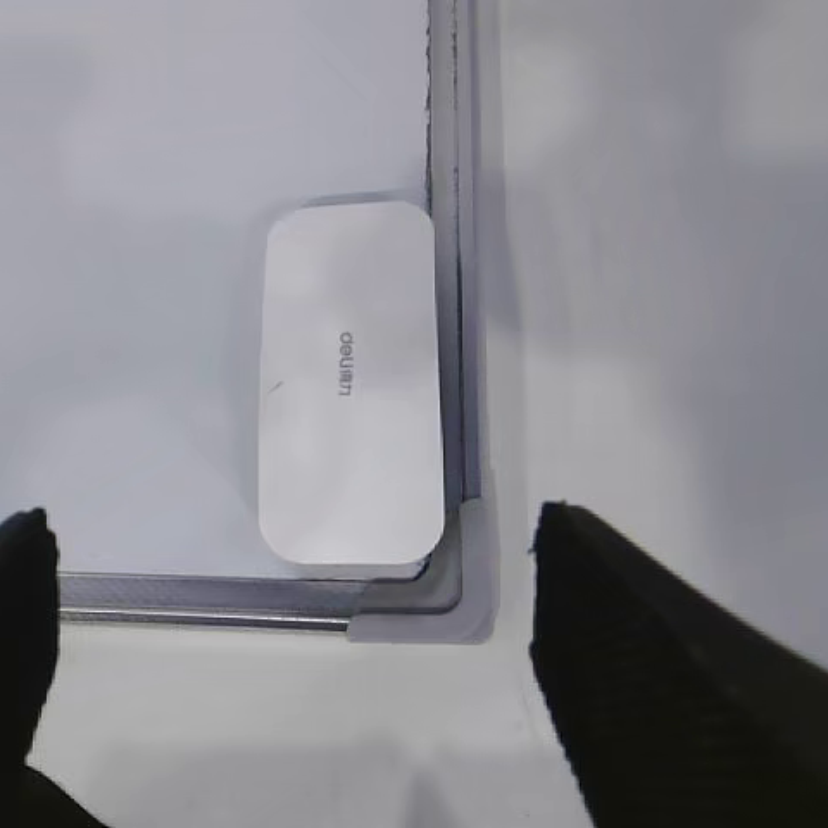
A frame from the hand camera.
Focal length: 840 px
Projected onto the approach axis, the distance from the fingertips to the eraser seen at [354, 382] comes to 187 mm.
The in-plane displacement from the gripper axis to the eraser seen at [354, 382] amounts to 27 mm right and 57 mm down.
